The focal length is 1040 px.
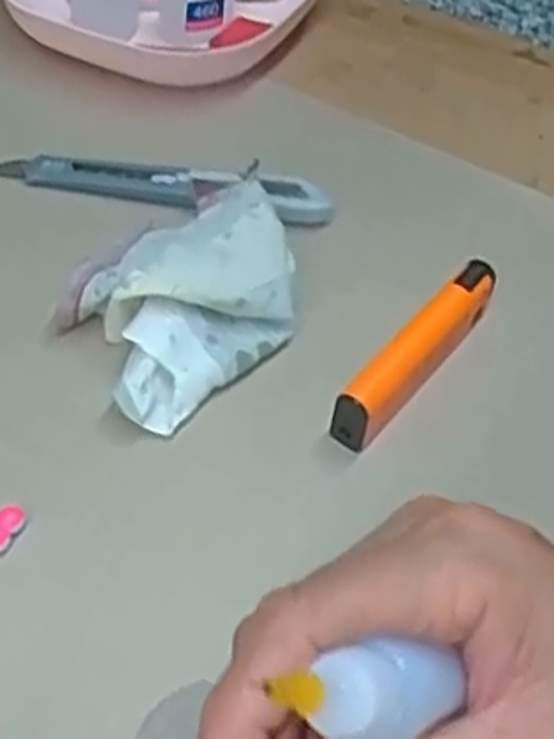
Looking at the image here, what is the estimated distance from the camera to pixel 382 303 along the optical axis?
451 mm

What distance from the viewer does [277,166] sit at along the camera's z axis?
444 mm

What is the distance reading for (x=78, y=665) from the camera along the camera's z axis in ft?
0.941

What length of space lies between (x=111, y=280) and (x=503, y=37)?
268mm

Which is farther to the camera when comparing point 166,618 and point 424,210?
point 424,210

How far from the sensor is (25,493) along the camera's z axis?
31.7 cm

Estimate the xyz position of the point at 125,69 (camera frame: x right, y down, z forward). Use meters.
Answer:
(-0.065, -0.128, 0.436)

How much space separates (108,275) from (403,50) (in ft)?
0.726

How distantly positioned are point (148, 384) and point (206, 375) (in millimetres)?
19

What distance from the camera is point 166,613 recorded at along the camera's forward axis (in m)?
0.298

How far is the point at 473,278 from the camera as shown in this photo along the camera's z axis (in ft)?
1.164

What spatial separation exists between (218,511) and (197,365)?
0.155 ft

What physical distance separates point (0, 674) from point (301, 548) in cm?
9.2

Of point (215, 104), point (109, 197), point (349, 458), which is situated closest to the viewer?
point (349, 458)

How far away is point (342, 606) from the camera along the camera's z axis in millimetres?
215

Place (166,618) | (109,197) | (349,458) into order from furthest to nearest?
(109,197) → (349,458) → (166,618)

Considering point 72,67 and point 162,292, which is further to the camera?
point 72,67

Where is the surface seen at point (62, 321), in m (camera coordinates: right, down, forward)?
(-0.073, -0.016, 0.351)

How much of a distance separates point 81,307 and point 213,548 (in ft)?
0.304

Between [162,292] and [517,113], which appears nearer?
[162,292]

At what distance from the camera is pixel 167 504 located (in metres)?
0.318

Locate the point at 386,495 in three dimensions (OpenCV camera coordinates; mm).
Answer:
(34, 39, 328)

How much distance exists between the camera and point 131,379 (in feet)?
1.071
